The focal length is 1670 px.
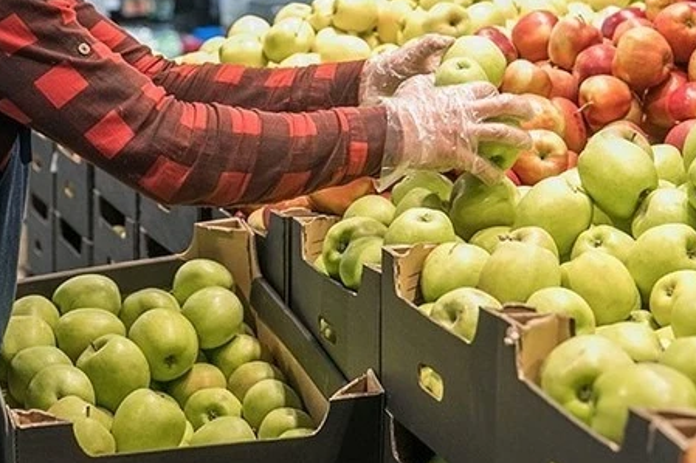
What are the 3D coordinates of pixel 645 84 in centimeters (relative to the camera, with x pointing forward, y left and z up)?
(294, -52, 26)

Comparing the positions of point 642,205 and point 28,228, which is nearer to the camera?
point 642,205

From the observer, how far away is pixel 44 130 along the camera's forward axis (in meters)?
2.16

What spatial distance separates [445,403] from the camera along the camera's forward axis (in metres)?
2.10

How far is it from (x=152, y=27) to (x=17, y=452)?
30.1 ft

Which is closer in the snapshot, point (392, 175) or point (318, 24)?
point (392, 175)

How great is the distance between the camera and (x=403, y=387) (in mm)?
2246

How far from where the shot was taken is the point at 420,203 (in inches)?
100

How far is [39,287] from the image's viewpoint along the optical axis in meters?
2.91

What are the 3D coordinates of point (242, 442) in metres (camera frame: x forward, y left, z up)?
(2.23, 0.14, -0.28)

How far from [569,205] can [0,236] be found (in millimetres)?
798

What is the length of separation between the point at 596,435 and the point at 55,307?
1.31 meters

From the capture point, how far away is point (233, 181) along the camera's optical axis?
2237 mm

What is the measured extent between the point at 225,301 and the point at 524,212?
22.5 inches

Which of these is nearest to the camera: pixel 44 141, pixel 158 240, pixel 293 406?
pixel 293 406

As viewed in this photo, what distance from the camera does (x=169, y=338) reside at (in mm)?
2593

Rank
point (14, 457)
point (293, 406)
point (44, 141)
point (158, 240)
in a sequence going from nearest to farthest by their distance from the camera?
point (14, 457) → point (293, 406) → point (158, 240) → point (44, 141)

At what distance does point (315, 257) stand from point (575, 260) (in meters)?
0.57

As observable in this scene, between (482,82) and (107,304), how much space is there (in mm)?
756

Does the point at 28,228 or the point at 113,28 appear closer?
the point at 113,28

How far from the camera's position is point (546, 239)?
2267mm

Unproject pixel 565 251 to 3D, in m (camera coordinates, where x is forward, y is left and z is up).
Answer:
(2.37, -0.31, -0.03)

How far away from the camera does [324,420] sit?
2267mm
